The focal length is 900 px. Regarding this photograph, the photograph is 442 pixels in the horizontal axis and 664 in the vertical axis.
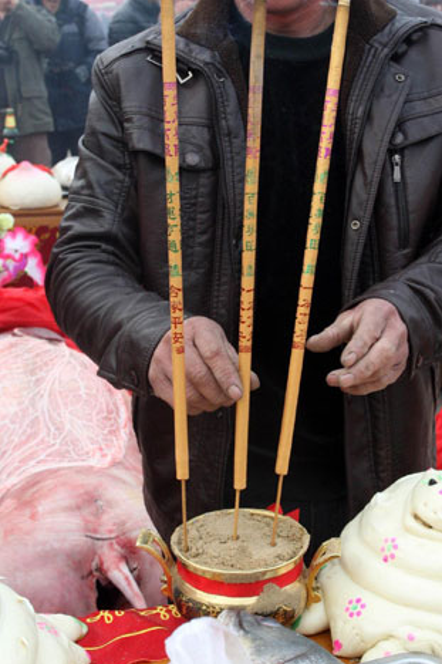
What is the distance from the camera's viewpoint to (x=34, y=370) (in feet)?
7.52

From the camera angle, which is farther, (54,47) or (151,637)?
(54,47)

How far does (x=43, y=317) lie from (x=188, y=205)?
1103 millimetres

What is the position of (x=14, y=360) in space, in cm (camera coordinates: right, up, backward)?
(-52, -7, -232)

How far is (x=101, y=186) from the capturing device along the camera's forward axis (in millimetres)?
1505

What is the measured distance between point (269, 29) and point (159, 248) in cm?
41

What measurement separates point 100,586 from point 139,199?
0.83 metres

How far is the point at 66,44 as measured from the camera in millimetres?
5419

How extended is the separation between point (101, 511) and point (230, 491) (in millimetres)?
347

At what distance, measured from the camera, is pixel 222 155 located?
1.49 metres

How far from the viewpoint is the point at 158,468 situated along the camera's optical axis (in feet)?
5.42

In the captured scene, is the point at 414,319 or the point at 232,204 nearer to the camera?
the point at 414,319

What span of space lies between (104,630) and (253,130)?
73 centimetres

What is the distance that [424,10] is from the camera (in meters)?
1.57

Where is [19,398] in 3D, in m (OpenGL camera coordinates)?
(-0.48, -0.16, -2.18)

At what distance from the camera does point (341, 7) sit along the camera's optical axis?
3.19 ft

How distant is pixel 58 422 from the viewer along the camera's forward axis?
7.00 ft

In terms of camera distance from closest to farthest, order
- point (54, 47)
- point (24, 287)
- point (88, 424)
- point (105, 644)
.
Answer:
1. point (105, 644)
2. point (88, 424)
3. point (24, 287)
4. point (54, 47)

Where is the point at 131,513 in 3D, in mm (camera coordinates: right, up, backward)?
(-183, -372, -1879)

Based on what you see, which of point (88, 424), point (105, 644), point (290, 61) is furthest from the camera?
point (88, 424)

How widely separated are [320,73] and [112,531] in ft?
3.26

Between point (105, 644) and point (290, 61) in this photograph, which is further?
point (290, 61)

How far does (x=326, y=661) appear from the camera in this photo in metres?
0.88
